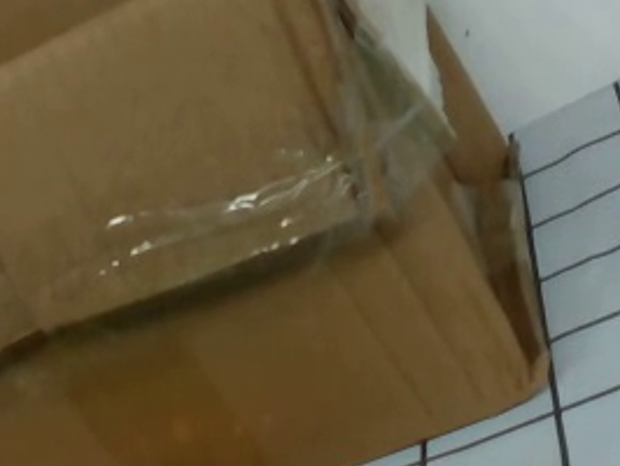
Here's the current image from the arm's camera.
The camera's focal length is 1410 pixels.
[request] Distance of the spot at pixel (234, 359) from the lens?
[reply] About 46.4 cm
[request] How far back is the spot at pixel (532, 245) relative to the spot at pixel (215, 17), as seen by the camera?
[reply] About 16.3 cm
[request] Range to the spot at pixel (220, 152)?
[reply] About 40.8 cm
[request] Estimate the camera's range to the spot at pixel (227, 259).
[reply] About 42.6 cm
